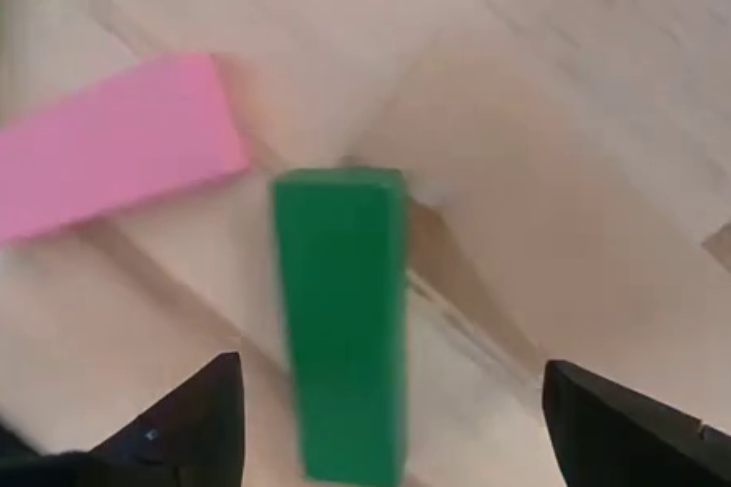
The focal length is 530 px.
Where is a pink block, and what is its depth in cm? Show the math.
Position in the image: (88, 146)
Edges: (66, 97), (105, 214)
Span in the image = sqrt((105 - 66)^2 + (214 - 97)^2) = 123 px
Physical span: about 2.5 cm
Depth = focal length * physical span / span in the image = 530 * 2.5 / 123 = 10.8 cm
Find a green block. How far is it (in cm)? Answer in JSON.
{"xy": [342, 324], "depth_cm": 11.2}
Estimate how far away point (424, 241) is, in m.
0.115
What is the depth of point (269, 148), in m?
0.115
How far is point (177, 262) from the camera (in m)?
0.133
